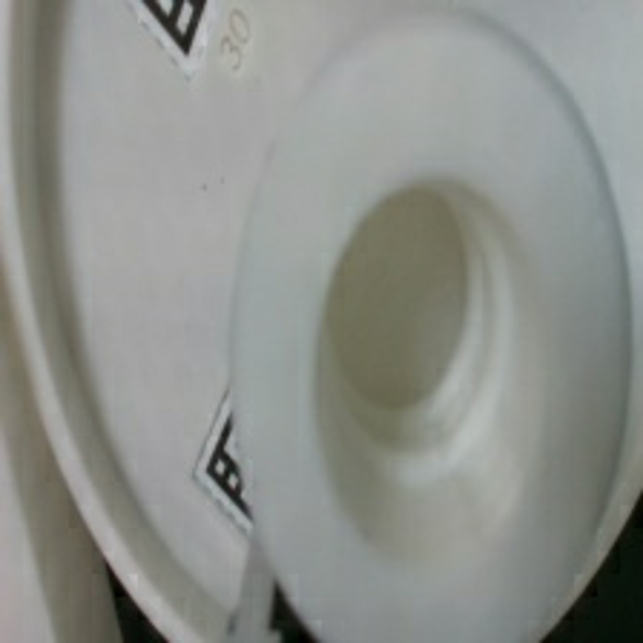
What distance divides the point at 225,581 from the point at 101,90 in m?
0.078

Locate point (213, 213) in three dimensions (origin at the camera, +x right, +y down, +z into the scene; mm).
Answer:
(-27, -14, 110)

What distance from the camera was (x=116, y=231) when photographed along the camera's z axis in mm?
111

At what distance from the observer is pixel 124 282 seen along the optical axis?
0.369ft

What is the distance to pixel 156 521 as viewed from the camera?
12.3 centimetres

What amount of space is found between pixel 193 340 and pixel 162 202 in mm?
21

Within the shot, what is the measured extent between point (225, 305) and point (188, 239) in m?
0.013

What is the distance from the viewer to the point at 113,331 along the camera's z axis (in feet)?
0.375

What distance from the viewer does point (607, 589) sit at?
162 mm

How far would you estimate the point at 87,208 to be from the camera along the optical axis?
11.0 cm

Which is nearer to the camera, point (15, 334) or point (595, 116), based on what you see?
point (15, 334)

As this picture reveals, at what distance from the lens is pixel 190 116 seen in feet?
0.359

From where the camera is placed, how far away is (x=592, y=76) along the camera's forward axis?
135mm

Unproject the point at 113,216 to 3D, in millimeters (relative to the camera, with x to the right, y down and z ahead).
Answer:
(-51, -14, 110)

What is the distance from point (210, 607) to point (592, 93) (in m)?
0.139

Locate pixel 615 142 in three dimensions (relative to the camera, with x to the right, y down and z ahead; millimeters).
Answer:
(88, -30, 138)

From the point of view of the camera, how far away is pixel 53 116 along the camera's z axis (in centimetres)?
10.6

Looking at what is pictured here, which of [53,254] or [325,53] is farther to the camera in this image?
[325,53]

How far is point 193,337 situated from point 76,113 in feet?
0.130
